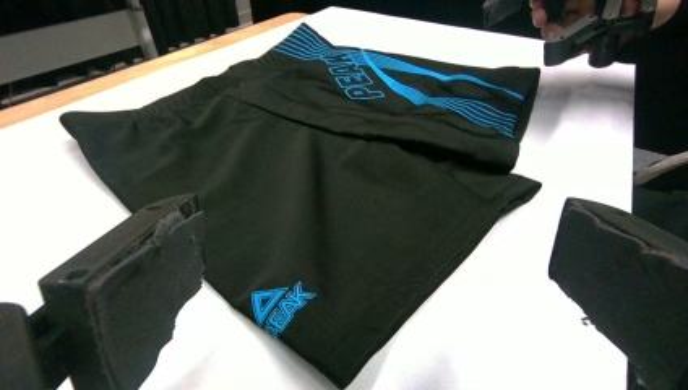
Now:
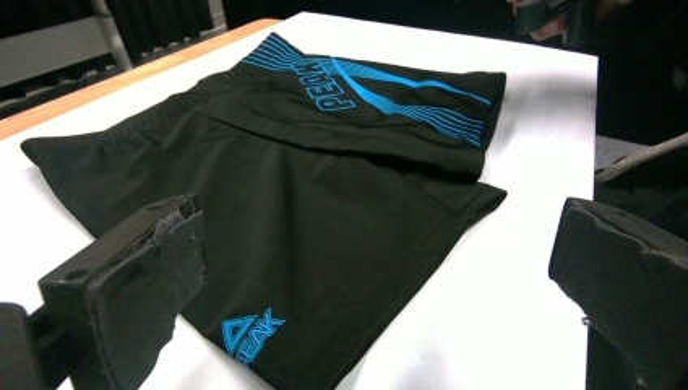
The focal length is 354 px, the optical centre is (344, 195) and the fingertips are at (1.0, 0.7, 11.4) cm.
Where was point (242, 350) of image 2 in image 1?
[272, 320]
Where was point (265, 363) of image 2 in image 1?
[295, 333]
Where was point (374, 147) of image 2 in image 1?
[405, 133]
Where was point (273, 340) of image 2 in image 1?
[303, 312]
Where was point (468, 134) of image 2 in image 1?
[500, 126]
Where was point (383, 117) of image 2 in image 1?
[413, 107]
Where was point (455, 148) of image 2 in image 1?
[488, 138]
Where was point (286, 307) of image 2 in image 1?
[316, 282]
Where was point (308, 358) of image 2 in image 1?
[339, 331]
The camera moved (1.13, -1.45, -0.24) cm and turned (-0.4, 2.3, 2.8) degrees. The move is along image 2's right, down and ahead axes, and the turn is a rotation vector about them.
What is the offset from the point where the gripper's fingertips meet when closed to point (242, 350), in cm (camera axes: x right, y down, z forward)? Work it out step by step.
In image 1: (272, 320)
Lens distortion: small
Corrected for the turn = (272, 320) rotated by (0.4, -2.3, -2.8) degrees = (263, 322)
Disparity in y = 322 - 350 = -28 px
Pixels from centre = 322 - 195 = 127 px
Depth = (focal length * move down - pixels from centre * move ahead) / disparity = (354 * (-1.45) - 127 * (-0.24)) / (-28) = (-513.3 - (-30.48)) / (-28) = -482.82 / (-28) = 17.2 cm
Right of the camera = (x - centre x) * depth / focal length = (242 - 344) * 17.2 / 354 = -5.0 cm
Down from the camera = (y - centre y) * depth / focal length = (350 - 195) * 17.2 / 354 = 7.5 cm
From the fingertips = (right, down, depth) - fingertips = (-5.0, 7.5, 17.2) - (1.0, 0.7, 11.4) = (-6.0, 6.8, 5.8) cm
Would the fingertips close on that exact spot? no
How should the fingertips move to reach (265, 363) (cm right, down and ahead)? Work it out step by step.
In image 1: (295, 333)
Lens distortion: small
Corrected for the turn = (295, 333) rotated by (0.4, -2.3, -2.8) degrees = (287, 334)
Disparity in y = 334 - 363 = -29 px
Pixels from centre = 334 - 195 = 139 px
Depth = (focal length * move down - pixels from centre * move ahead) / disparity = (354 * (-1.45) - 139 * (-0.24)) / (-29) = (-513.3 - (-33.36)) / (-29) = -479.94 / (-29) = 16.5 cm
Right of the camera = (x - centre x) * depth / focal length = (265 - 344) * 16.5 / 354 = -3.7 cm
Down from the camera = (y - centre y) * depth / focal length = (363 - 195) * 16.5 / 354 = 7.8 cm
From the fingertips = (right, down, depth) - fingertips = (-3.7, 7.8, 16.5) - (1.0, 0.7, 11.4) = (-4.7, 7.1, 5.1) cm
Would the fingertips close on that exact spot? no
